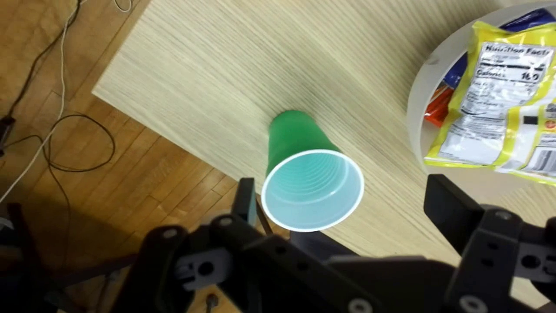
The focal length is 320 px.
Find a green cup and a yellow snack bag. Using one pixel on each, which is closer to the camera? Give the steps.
Green cup: pixel (313, 187), depth ~ 34.1 cm
Yellow snack bag: pixel (508, 81), depth ~ 25.3 cm
Depths: 25.3 < 34.1
Answer: yellow snack bag
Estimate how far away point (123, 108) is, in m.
0.34
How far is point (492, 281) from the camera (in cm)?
7.6
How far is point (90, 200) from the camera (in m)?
1.28
